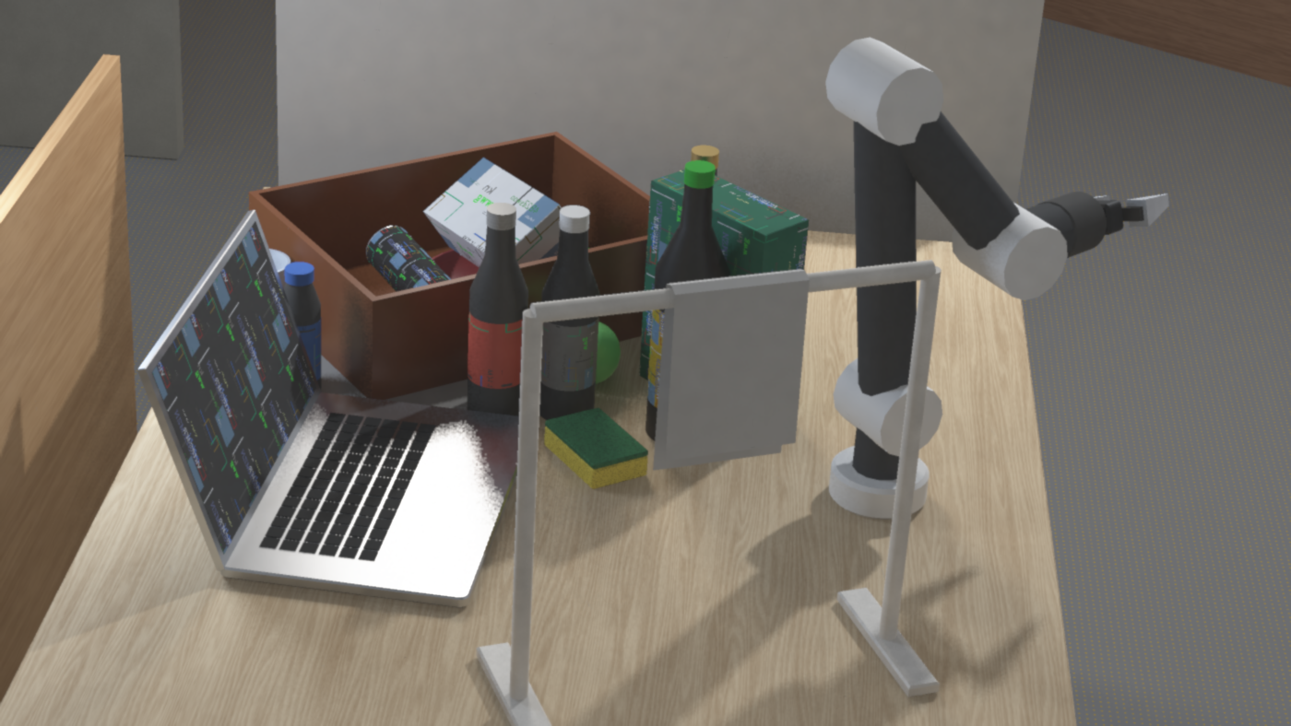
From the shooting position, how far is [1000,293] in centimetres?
297.0

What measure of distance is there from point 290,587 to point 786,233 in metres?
0.616

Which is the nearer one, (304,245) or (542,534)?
(542,534)

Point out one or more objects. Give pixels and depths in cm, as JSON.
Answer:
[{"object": "box", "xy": [469, 215], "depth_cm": 280.5}, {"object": "bottle", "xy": [496, 319], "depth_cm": 257.5}]

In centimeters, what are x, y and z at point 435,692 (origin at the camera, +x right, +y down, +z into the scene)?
(-18.3, 28.8, 221.0)

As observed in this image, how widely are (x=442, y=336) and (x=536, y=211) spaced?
18.7cm

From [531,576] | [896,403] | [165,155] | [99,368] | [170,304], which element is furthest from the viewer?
[165,155]

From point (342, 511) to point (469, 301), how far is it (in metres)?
0.283

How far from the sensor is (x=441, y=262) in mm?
2867

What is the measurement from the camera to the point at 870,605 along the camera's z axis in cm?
234.7

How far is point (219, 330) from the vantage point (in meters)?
2.422

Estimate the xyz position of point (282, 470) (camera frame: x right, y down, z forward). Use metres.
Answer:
(-0.359, 0.106, 2.501)

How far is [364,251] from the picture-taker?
292.7 centimetres

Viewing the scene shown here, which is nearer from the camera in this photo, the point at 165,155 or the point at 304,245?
the point at 304,245

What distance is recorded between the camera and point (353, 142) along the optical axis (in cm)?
323.7

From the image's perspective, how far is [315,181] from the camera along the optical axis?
2.852 meters

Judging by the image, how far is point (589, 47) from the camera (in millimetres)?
3153

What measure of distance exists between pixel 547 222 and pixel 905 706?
29.97 inches
